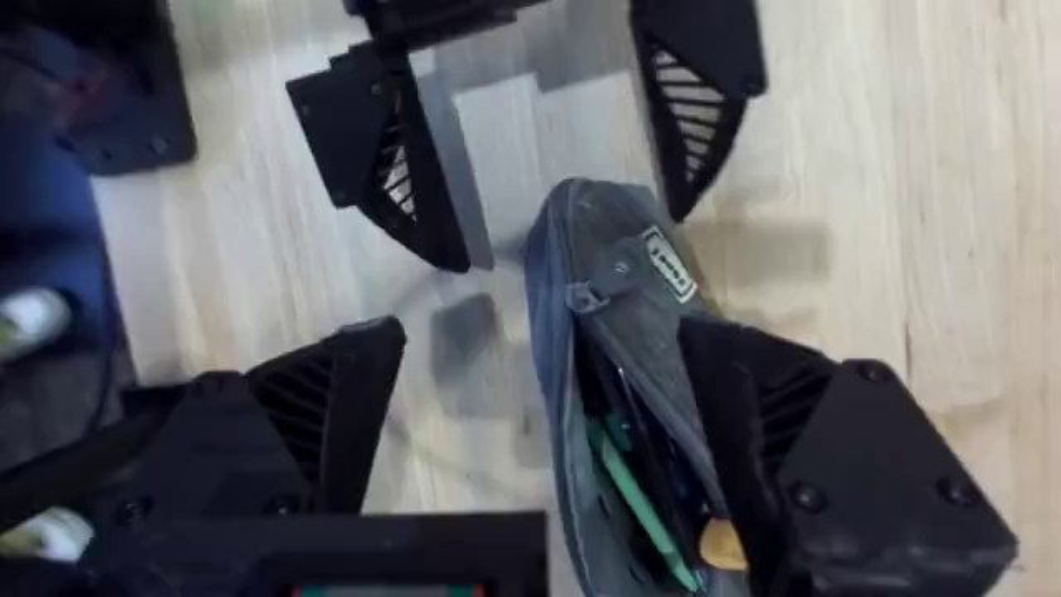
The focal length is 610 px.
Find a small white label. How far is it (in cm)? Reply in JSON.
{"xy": [665, 257], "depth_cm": 28.5}
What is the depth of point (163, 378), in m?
0.37
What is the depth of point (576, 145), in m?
0.33
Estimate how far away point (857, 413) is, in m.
0.16
